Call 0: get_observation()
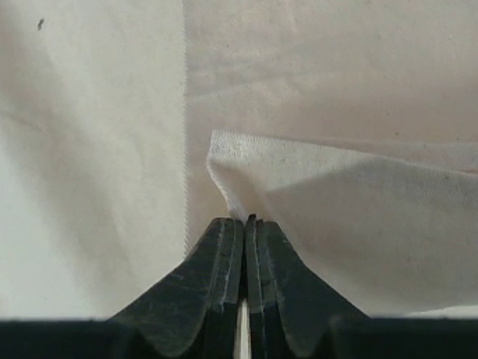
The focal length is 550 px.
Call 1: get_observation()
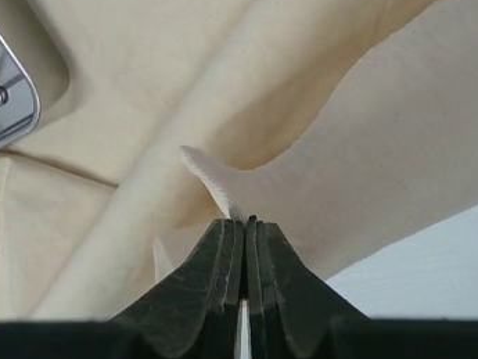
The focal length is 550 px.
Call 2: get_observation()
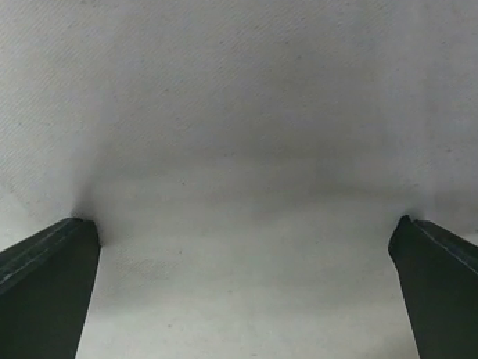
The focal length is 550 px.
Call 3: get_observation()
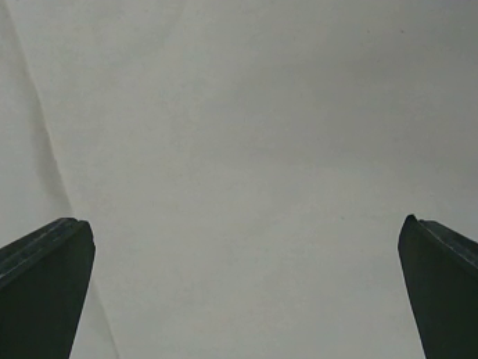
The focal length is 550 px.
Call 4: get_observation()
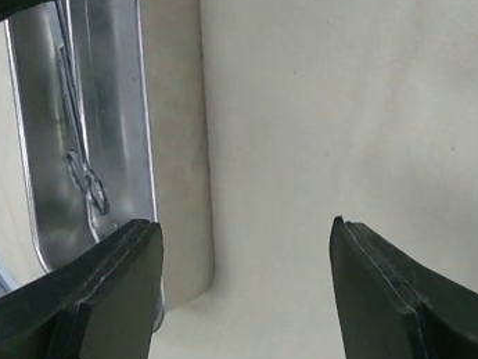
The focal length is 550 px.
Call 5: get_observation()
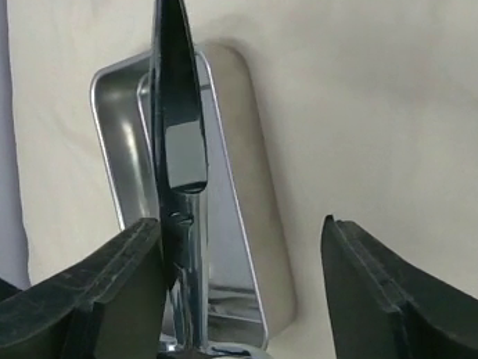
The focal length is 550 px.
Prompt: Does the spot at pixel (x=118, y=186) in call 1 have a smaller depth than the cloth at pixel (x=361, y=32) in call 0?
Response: No

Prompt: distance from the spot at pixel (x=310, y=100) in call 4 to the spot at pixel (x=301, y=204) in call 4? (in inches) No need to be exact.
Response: 2

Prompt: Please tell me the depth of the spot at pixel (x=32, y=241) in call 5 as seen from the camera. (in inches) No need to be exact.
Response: 29

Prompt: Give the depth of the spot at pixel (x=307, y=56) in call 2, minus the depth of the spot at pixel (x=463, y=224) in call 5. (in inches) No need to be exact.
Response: -7

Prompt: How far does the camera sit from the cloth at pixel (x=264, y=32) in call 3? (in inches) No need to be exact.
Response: 10

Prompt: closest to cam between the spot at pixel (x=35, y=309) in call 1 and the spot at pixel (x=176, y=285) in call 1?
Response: spot at pixel (x=176, y=285) in call 1

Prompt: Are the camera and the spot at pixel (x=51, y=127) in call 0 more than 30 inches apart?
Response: No

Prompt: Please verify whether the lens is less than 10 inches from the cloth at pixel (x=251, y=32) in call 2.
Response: Yes

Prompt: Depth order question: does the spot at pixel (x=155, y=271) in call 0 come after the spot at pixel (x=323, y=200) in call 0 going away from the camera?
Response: Yes

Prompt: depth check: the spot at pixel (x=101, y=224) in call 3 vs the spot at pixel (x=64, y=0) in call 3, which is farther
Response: spot at pixel (x=101, y=224) in call 3

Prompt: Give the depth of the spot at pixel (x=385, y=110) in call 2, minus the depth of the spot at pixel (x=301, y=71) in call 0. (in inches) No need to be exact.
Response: -5

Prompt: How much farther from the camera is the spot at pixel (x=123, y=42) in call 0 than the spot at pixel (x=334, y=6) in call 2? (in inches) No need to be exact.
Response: 8

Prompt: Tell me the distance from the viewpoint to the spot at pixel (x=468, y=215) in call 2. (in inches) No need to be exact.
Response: 6

